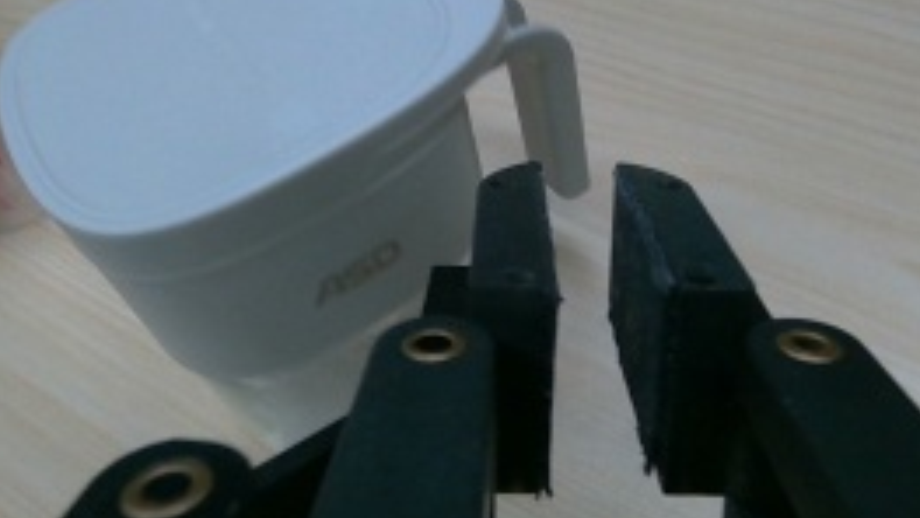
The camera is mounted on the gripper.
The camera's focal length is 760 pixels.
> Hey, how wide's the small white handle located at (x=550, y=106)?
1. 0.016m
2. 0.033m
1
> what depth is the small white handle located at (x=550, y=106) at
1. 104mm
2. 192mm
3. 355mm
2
